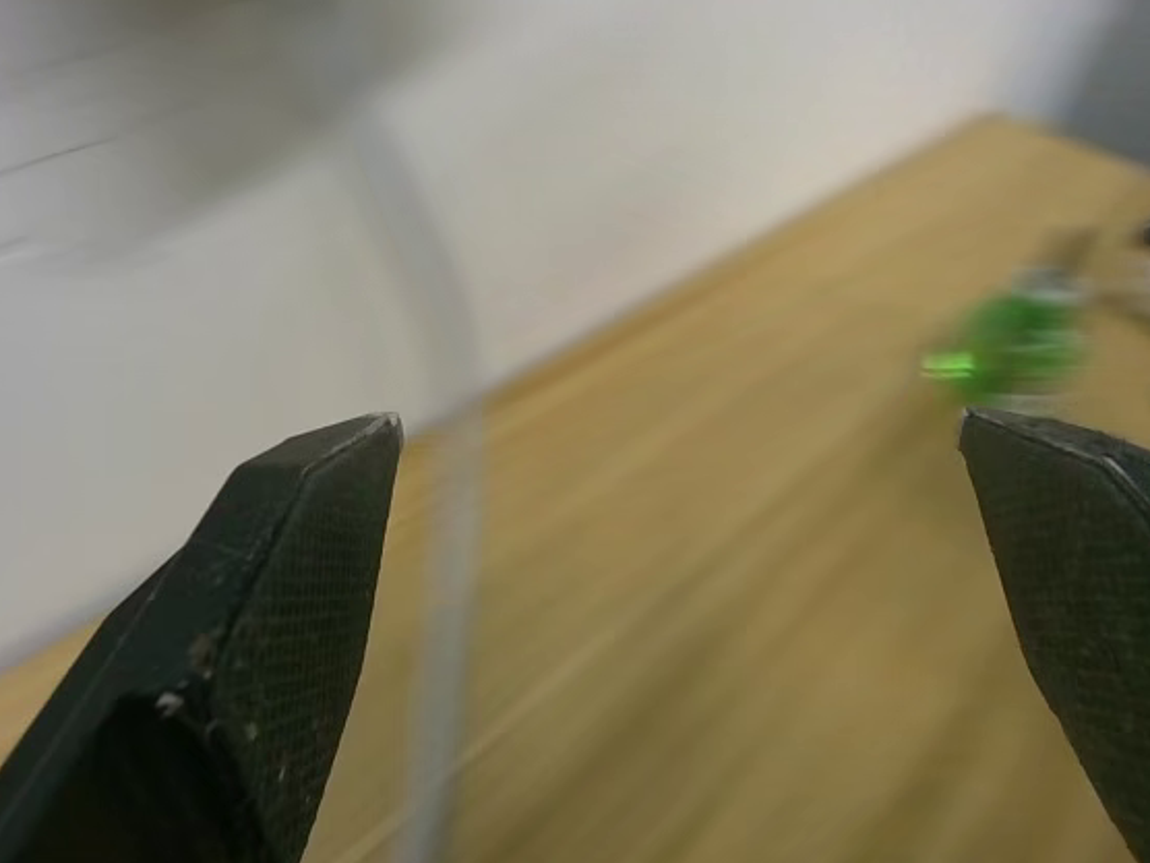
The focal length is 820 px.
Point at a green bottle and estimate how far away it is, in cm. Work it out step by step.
Position in the image: (1016, 348)
Endpoints: (1000, 296), (1071, 371)
Span in pixels = √((1071 - 1000)² + (371 - 296)²) = 103 px
Actual span ≈ 3.9 cm
Depth = focal length × actual span / span in pixels = 820 × 3.9 / 103 = 31.0 cm
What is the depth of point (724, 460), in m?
0.264
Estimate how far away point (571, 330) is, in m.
0.307
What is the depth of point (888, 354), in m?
0.310
